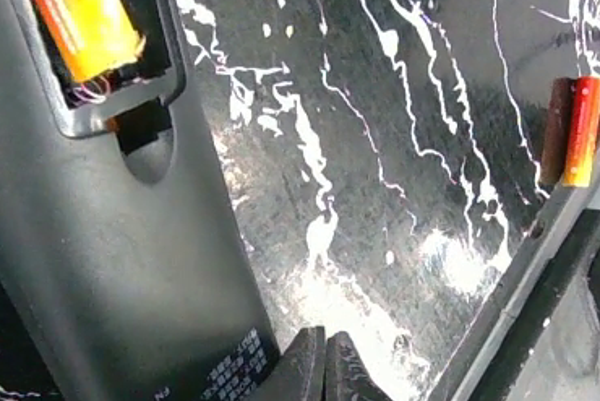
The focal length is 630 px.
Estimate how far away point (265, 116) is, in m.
0.15
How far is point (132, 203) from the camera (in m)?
0.10
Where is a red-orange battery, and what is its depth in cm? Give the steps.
Location: (589, 96)
Opposite edges: (575, 185), (591, 77)
Span in the image = √((591 - 575)² + (185 - 77)²) = 109 px
Actual span ≈ 4.3 cm
Distance = focal length · actual span / span in the image = 630 · 4.3 / 109 = 24.9 cm
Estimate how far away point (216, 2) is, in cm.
13.2
